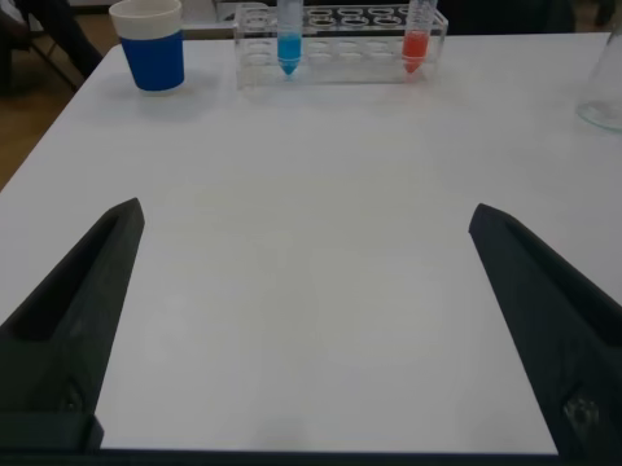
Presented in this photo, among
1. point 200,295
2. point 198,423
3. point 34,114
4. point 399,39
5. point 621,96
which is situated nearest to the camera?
point 198,423

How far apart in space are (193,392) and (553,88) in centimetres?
52.4

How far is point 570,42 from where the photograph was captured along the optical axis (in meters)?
0.63

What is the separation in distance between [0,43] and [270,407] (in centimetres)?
229.0

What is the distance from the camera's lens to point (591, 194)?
37.3 centimetres

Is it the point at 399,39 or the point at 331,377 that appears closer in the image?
the point at 331,377

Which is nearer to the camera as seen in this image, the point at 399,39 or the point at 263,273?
the point at 263,273

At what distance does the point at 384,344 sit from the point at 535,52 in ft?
1.76

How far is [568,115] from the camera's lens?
47.1 cm

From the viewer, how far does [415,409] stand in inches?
9.03

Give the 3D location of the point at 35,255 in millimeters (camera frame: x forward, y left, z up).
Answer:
(289, 203, -17)

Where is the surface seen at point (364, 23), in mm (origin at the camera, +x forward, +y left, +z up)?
(525, -66, 260)

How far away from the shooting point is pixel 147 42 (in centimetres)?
42.5

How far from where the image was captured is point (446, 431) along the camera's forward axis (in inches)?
8.76

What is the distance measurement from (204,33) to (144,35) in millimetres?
1728

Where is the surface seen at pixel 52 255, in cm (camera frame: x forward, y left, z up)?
(29.1, 19.1, -1.7)

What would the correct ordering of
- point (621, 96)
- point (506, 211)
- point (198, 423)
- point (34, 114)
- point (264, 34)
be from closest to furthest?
point (198, 423) < point (506, 211) < point (621, 96) < point (264, 34) < point (34, 114)

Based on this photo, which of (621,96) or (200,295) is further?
(621,96)

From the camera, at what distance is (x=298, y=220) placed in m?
0.33

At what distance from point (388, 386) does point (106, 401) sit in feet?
0.51

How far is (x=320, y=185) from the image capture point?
365mm

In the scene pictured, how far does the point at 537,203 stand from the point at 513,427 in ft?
0.66

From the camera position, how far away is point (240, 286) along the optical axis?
28.1 cm
